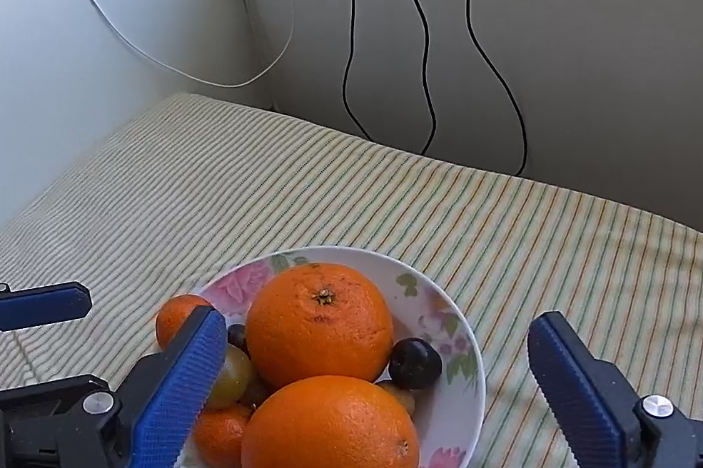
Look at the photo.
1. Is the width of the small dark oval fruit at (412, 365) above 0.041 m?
no
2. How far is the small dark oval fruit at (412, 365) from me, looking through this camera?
0.195 m
